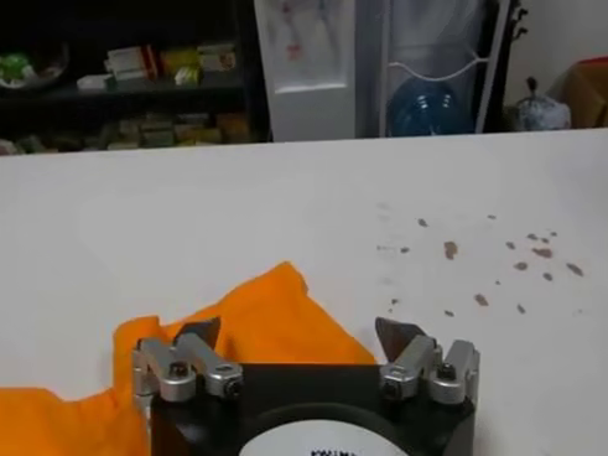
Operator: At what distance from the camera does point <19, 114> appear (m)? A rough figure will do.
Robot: 1.8
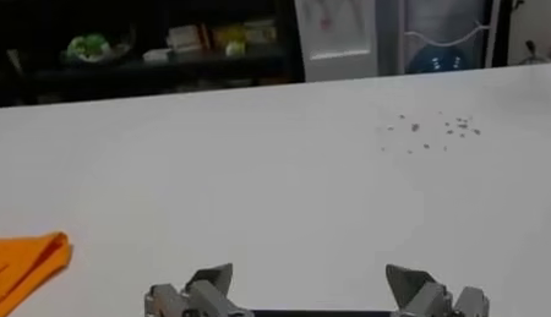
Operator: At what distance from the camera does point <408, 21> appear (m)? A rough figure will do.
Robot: 1.8
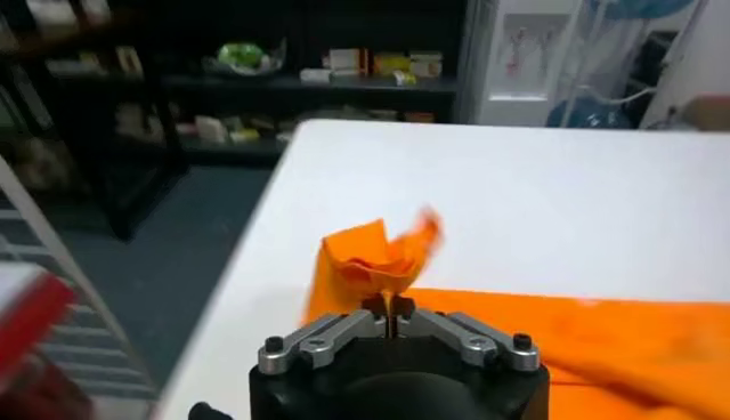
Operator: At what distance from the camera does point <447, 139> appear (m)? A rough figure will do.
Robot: 0.6
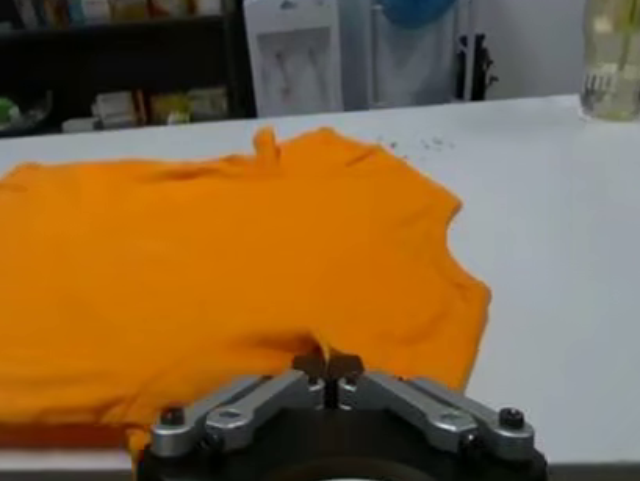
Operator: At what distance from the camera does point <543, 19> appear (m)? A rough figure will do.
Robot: 2.0
